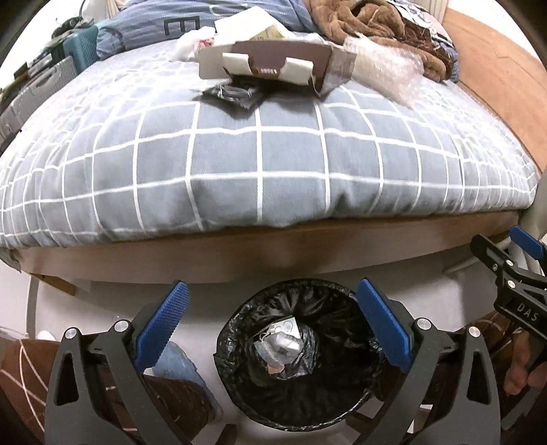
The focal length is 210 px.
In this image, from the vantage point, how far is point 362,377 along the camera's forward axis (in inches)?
11.18

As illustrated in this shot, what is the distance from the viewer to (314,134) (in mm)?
146

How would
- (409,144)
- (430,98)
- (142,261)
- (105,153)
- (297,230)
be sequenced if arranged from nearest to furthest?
(105,153) → (409,144) → (297,230) → (142,261) → (430,98)

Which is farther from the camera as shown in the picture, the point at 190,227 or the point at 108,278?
the point at 108,278

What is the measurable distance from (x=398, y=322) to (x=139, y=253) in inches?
10.40

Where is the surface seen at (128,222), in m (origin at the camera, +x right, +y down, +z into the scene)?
(-0.118, -0.002, 0.145)

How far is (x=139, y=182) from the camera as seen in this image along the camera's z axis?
135 millimetres

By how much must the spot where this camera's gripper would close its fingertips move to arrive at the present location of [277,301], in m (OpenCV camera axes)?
(0.010, 0.105, 0.240)

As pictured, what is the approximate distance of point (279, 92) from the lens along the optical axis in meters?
0.160

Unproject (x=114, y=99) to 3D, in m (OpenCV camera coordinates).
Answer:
(-0.184, -0.146, 0.160)

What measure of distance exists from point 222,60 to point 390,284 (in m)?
0.735

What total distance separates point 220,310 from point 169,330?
52.0cm

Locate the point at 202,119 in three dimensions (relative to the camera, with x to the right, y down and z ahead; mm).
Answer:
(-53, -81, 142)

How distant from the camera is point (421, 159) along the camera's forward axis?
15.5 centimetres

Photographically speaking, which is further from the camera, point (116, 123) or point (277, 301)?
point (277, 301)

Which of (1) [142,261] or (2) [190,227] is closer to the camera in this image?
(2) [190,227]

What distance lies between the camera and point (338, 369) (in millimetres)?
361

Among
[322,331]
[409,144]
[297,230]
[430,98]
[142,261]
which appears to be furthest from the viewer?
[322,331]

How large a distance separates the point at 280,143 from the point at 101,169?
15.0 centimetres

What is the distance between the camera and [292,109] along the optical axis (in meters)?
0.152

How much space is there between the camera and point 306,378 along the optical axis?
0.408 m

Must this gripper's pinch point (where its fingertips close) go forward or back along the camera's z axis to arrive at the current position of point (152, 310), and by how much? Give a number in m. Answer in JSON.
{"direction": "back", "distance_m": 0.054}

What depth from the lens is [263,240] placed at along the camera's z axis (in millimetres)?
222

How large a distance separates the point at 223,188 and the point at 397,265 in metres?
0.720

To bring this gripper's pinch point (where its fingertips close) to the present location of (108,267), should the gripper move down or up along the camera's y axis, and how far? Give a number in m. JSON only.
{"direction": "down", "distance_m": 0.034}

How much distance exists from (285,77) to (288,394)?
1.688 ft

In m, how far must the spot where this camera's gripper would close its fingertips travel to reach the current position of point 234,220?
0.050
